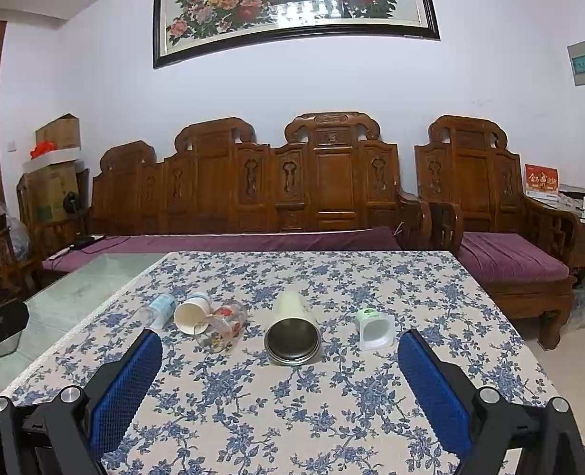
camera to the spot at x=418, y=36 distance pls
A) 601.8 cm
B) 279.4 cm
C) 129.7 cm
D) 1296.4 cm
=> C)
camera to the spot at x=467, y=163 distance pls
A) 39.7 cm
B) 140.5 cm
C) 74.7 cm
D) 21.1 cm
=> B)
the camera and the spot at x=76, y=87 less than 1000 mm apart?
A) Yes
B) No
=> B)
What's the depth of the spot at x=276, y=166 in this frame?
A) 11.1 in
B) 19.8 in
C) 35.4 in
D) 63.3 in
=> D)
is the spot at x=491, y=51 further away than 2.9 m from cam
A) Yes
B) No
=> B)
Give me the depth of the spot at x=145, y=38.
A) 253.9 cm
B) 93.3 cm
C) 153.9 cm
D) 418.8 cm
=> C)
